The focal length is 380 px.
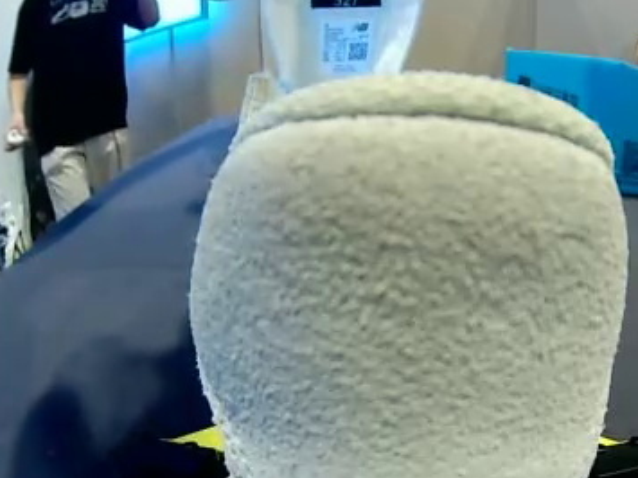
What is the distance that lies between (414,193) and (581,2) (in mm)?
1997

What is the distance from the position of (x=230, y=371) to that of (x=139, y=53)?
224.5 cm

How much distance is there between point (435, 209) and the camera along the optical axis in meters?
0.045

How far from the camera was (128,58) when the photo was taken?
5.778 feet

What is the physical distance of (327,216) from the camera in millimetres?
48

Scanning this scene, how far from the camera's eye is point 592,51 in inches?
50.55

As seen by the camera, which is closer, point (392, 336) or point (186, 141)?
point (392, 336)

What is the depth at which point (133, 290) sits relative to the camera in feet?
0.793

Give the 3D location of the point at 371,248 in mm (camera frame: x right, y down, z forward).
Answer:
(6, 1, 47)

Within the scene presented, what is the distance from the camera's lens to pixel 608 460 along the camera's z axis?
0.166ft

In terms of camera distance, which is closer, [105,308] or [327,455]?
[327,455]

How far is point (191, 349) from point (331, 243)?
161 millimetres

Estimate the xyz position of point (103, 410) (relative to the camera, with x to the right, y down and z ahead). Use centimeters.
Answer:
(-11.0, 7.7, 14.9)

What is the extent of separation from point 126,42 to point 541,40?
2.127 m

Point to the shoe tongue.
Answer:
(286,47)

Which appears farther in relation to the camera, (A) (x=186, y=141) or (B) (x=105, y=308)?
(A) (x=186, y=141)

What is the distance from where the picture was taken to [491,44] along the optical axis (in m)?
1.413

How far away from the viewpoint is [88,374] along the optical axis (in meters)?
0.172
